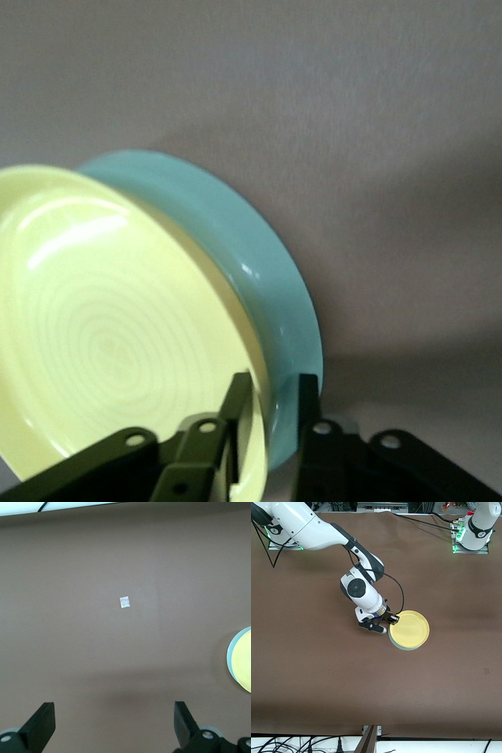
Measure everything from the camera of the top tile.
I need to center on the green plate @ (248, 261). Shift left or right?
Left, no doubt.
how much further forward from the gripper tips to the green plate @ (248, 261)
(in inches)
0.4 in or so.
